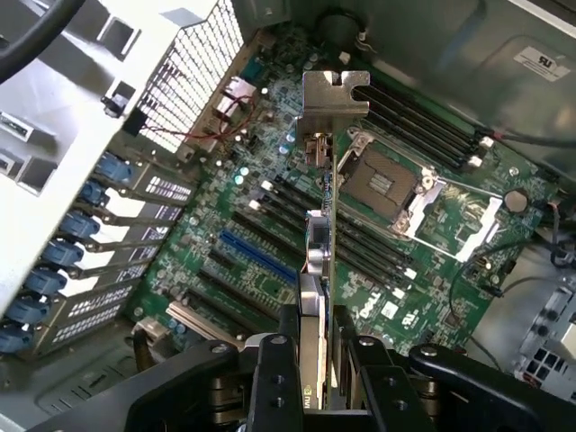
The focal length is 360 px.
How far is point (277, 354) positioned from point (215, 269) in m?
0.240

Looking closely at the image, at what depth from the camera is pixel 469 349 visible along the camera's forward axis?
0.320 metres

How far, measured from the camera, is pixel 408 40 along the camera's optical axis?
274 mm

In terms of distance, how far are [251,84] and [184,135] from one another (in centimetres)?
8.5

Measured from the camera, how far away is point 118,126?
184 mm

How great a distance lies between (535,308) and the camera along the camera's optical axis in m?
0.330

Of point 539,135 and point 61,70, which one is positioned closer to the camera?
point 539,135

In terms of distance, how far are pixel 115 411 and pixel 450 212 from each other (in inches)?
12.33

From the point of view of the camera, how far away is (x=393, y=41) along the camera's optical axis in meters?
0.286

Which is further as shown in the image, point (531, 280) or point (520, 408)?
point (531, 280)

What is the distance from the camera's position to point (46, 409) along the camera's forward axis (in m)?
0.203

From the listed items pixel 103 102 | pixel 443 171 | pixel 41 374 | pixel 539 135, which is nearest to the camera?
pixel 103 102

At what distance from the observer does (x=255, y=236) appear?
0.329m

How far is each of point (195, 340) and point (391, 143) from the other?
25.6cm

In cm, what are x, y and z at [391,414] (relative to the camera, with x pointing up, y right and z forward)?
(-4.0, 2.1, 7.2)

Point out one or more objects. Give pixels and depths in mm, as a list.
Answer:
- motherboard [270, 297]: 327 mm
- gpu [317, 247]: 158 mm

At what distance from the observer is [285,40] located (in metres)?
0.335

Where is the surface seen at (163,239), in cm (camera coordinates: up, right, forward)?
(-1.8, -11.5, 32.7)
